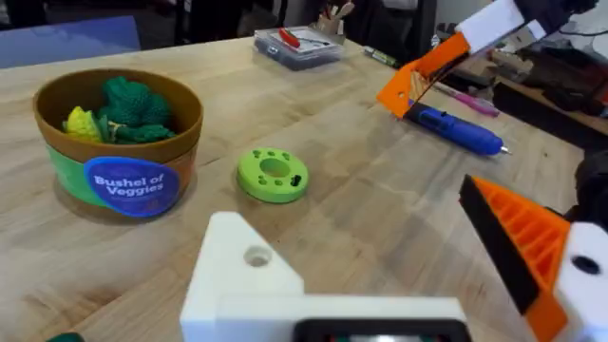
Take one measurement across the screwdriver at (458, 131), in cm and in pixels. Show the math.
Actual span ~ 4.1 cm
Edge pixels: (454, 141), (464, 121)
Span in the image = sqrt((464 - 454)**2 + (141 - 121)**2) = 22 px
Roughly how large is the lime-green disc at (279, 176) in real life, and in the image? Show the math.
Actual span ~ 8.6 cm
Edge pixels: (237, 168), (308, 182)
Span in the image = sqrt((308 - 237)**2 + (182 - 168)**2) = 72 px
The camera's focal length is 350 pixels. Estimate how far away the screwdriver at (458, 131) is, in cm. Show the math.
Distance = focal length * actual span / span in the image = 350 * 4.1 / 22 = 65.2 cm
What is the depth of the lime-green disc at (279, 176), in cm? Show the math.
Distance = focal length * actual span / span in the image = 350 * 8.6 / 72 = 41.8 cm
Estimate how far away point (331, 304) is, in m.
0.083
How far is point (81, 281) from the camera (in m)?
0.276
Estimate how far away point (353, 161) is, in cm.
51.9
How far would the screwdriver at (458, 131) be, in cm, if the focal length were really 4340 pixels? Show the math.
Distance = focal length * actual span / span in the image = 4340 * 4.1 / 22 = 808.8 cm
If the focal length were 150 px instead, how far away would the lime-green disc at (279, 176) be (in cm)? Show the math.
Distance = focal length * actual span / span in the image = 150 * 8.6 / 72 = 17.9 cm
